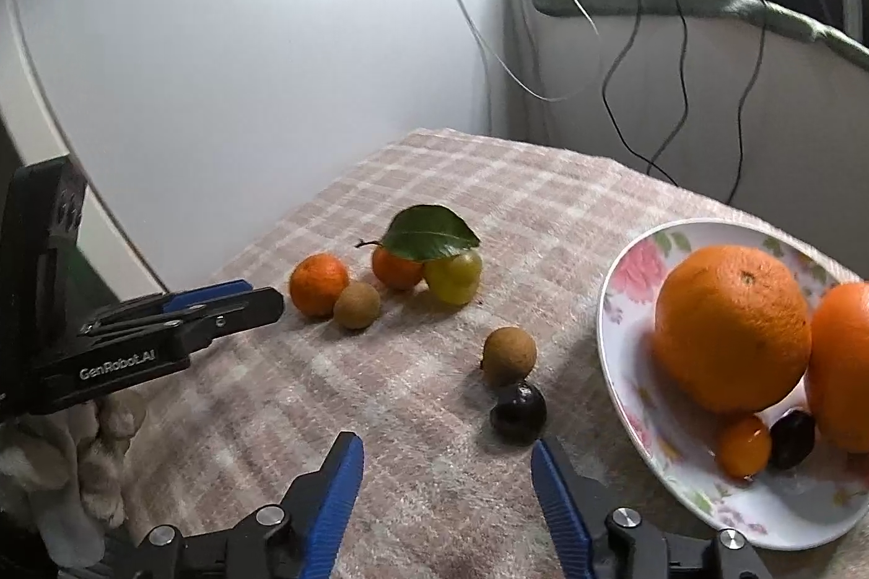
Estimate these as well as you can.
If a cursor moved straight across the picture from right to left, would it pass the small orange fruit located at <742, 445> before the dark plum?
Answer:
Yes.
Suppose someone pokes the floral plate located at <627, 277> so it slides right in the picture; does it go away from the centre or toward the centre of the frame?
Answer:
Away from the centre.
A curtain drawn sideways across the camera's view hides the small orange fruit located at <742, 445> sooner than the dark plum. Was it drawn from the left or right?
Answer:
Right.
